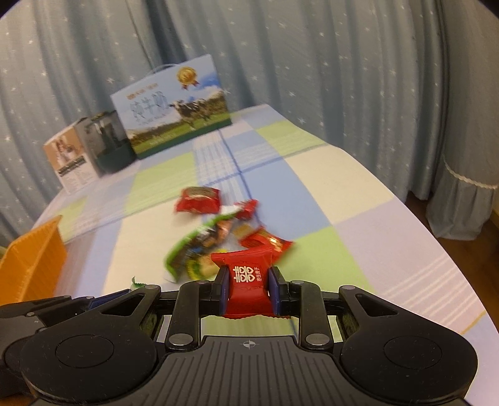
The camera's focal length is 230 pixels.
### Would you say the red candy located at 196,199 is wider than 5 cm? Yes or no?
no

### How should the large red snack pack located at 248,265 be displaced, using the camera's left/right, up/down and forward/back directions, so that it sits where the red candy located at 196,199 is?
left: 6.9 cm, then up: 5.2 cm, then forward: 16.6 cm

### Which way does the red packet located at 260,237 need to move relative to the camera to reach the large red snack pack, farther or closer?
closer

